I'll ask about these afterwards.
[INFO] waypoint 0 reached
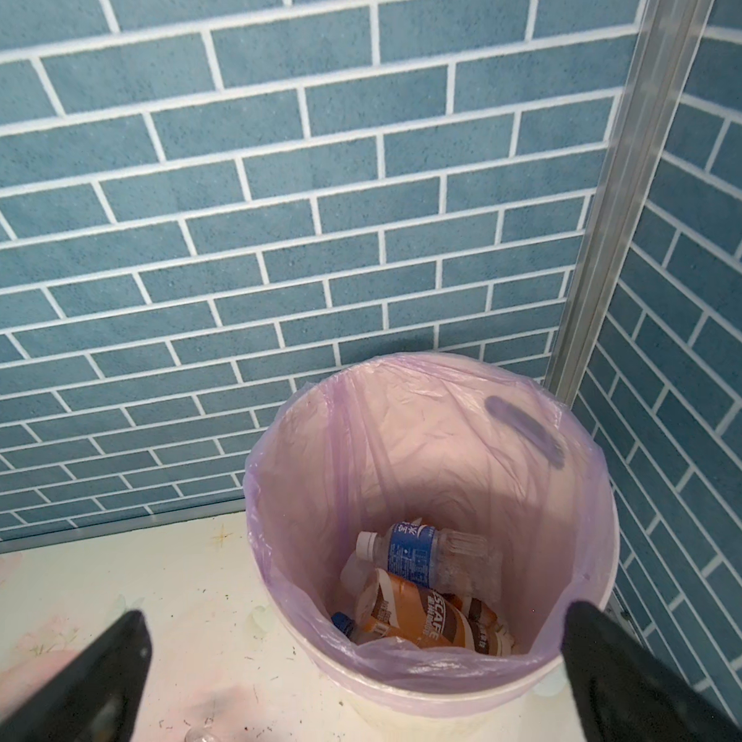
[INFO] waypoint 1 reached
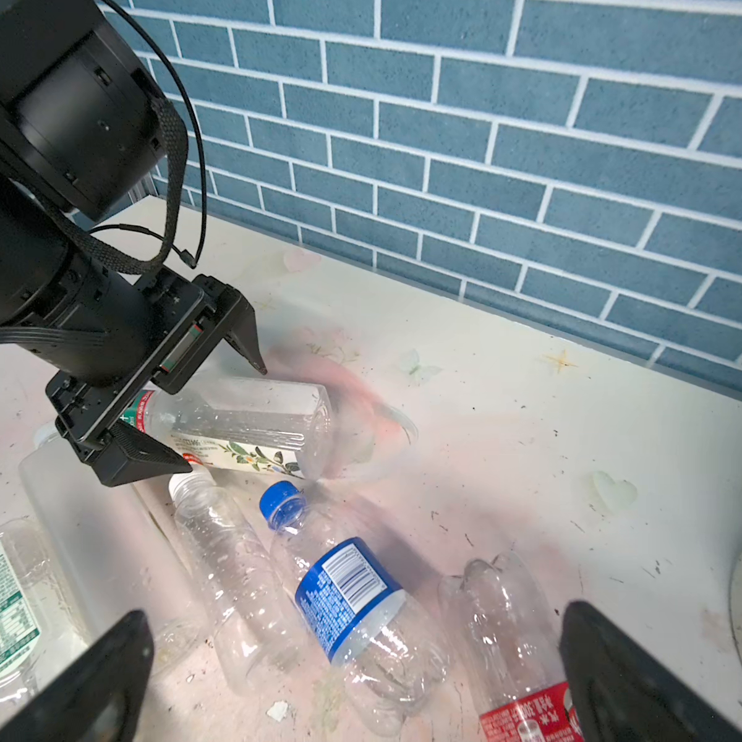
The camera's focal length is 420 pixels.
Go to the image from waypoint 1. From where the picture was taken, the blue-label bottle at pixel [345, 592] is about 246 millimeters away.
